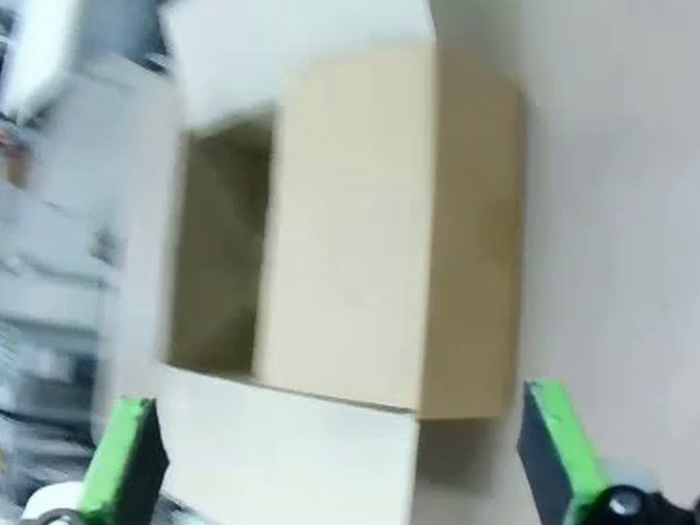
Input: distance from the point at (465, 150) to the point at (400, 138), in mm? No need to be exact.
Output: ~45 millimetres
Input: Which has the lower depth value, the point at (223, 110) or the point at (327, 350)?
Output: The point at (327, 350)
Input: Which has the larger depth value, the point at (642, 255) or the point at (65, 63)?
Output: The point at (65, 63)
